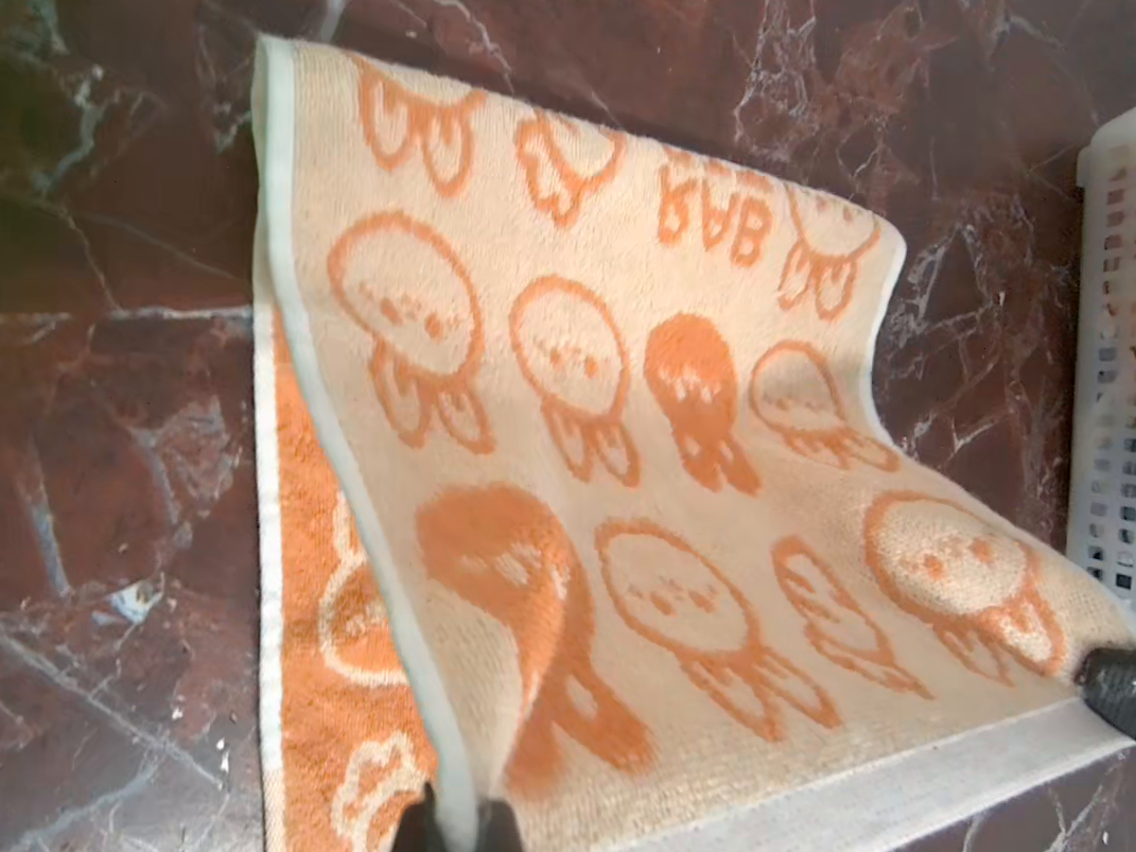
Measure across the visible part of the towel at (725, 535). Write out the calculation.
True size ~ 23.9 cm
Edges: (262, 540), (1020, 532)
Apparent size = sqrt((1020 - 262)**2 + (540 - 532)**2) = 758 px
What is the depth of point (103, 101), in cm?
18.8
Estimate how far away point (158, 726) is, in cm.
20.1
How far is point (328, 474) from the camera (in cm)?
21.7
